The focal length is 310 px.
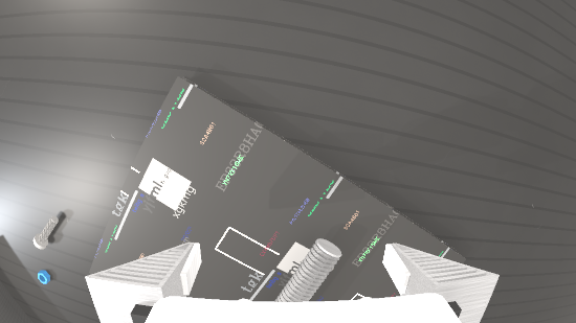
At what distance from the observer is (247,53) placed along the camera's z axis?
0.503 feet

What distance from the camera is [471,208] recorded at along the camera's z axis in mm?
181

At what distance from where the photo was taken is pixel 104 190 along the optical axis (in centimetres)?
16.6

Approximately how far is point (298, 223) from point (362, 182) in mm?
43

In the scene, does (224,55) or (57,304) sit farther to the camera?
(57,304)

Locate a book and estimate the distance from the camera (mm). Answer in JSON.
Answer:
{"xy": [250, 208], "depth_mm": 161}

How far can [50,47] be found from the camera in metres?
0.143

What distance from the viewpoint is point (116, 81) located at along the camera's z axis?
5.97 inches

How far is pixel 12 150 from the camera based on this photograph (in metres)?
0.155

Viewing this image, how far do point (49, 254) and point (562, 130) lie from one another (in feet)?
1.302

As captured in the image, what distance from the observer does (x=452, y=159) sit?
0.172 metres

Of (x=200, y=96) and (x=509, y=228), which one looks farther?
(x=509, y=228)

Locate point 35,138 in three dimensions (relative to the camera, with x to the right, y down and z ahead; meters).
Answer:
(-0.164, -0.016, 0.155)

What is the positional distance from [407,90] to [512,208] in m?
0.123

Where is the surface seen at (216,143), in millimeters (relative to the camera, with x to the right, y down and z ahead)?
(-36, -9, 153)

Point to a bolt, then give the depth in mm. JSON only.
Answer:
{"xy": [310, 272], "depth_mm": 152}

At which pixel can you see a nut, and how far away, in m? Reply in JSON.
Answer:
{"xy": [44, 277], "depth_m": 0.173}

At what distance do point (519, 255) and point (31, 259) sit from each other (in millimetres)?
386

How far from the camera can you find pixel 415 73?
160 millimetres
